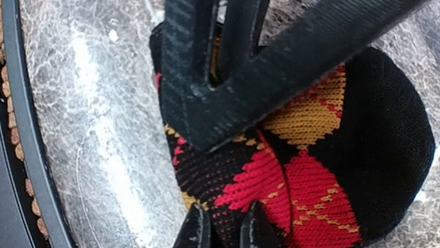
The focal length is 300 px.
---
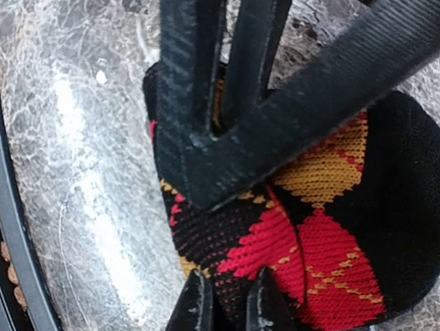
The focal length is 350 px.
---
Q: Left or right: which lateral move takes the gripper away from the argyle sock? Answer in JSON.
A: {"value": "left"}
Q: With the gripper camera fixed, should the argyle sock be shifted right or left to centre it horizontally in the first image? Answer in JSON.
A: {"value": "left"}
